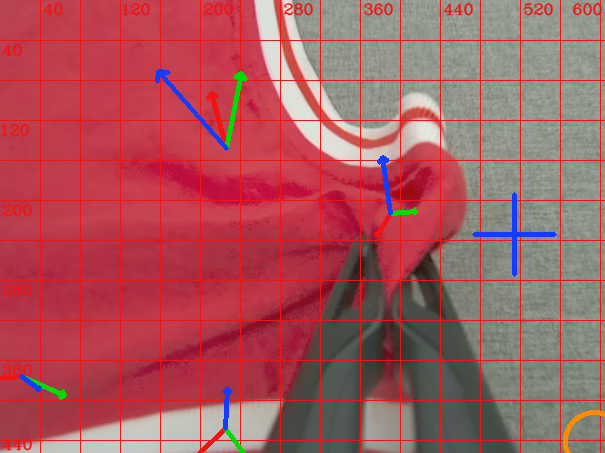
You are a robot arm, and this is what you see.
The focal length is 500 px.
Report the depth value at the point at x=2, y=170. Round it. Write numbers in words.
Six inches

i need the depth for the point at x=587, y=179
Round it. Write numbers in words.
Six inches

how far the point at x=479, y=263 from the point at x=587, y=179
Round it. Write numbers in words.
Two inches

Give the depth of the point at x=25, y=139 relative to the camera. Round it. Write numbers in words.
Six inches

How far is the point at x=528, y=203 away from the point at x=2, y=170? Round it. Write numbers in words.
Six inches

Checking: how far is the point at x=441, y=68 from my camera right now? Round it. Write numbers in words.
Seven inches

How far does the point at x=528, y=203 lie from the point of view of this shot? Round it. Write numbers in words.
Six inches

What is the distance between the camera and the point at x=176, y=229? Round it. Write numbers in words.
Five inches

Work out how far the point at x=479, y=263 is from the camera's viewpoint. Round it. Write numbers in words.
Five inches

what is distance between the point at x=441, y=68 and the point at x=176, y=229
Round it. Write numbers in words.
Four inches

